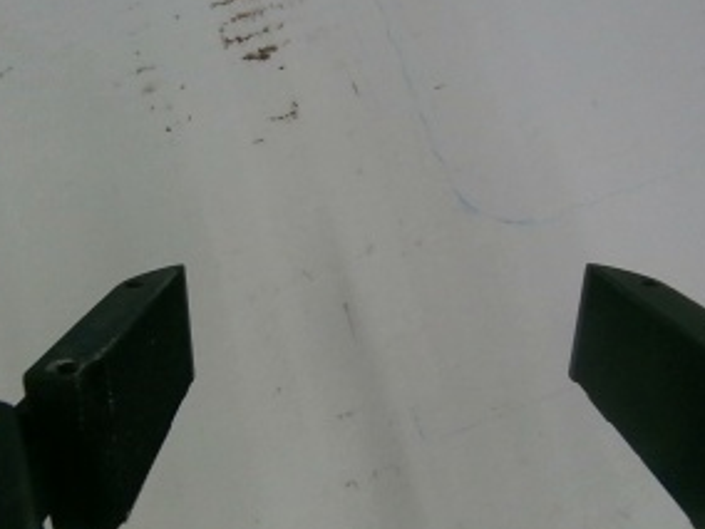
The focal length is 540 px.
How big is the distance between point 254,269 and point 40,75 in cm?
13.6

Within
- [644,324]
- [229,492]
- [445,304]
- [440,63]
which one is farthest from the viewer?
[440,63]

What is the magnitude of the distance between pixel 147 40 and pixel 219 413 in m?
0.17

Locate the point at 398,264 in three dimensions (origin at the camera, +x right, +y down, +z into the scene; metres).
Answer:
(0.020, 0.000, 0.237)

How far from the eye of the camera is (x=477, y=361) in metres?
0.23

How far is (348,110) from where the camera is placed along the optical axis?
24.9 cm

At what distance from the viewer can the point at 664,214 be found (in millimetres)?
250

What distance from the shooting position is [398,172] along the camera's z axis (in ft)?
0.80

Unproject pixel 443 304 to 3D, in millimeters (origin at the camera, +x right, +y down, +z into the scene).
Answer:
(39, 17, 235)

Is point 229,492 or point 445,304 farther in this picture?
point 445,304

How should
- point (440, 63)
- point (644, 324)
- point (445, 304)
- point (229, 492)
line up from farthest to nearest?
point (440, 63) > point (445, 304) > point (229, 492) > point (644, 324)

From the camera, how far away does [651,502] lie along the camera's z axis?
22.5 cm

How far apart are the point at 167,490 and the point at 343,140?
0.17 m

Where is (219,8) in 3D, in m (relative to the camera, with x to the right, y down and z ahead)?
(-0.063, -0.122, 0.255)

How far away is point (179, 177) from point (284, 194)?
0.155 ft

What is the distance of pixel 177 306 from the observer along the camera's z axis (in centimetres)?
9.6

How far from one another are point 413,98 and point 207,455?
0.18m

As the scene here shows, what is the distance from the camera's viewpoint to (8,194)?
23.2 cm

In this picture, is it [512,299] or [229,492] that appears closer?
[229,492]

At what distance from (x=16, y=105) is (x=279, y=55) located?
123 mm

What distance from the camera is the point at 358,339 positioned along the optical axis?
23.0 centimetres

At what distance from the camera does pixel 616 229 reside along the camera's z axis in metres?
0.25

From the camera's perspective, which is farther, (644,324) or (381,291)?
(381,291)
